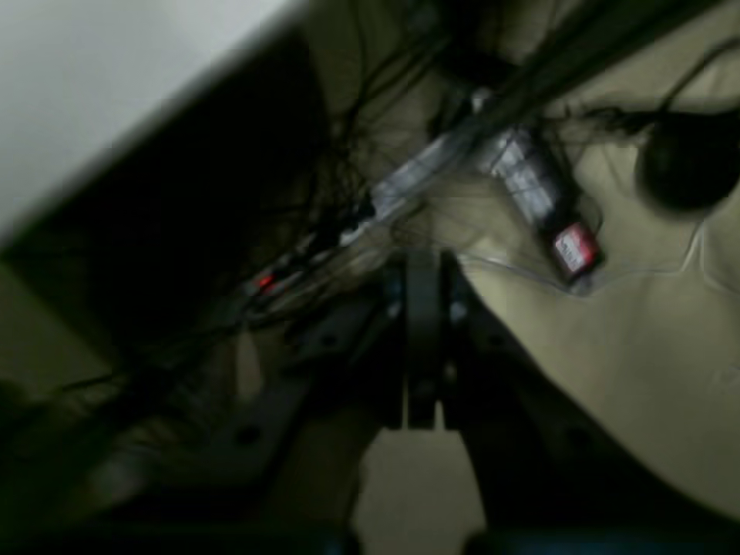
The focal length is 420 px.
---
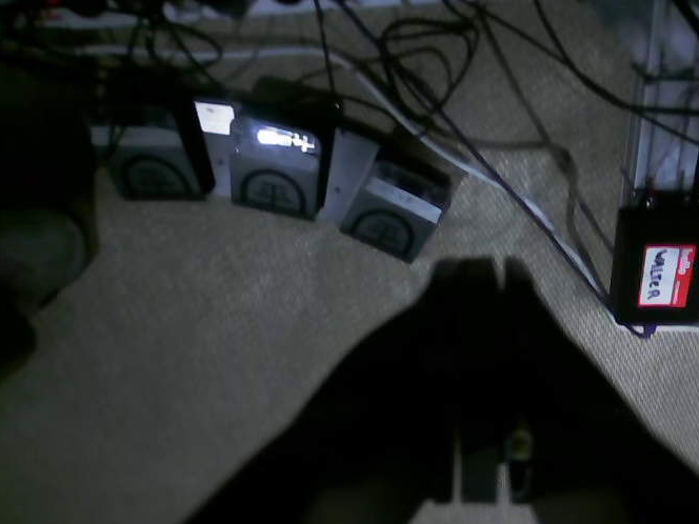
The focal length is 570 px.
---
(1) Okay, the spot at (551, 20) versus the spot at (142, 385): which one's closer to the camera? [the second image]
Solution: The spot at (551, 20)
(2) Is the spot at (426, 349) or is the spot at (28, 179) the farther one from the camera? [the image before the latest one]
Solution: The spot at (28, 179)
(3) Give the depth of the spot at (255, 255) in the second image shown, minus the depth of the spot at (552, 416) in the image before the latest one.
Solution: 640 mm
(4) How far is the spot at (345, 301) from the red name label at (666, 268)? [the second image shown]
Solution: 369 mm
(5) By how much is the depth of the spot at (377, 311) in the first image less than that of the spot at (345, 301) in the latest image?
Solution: 614 mm
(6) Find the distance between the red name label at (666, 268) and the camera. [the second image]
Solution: 541 mm
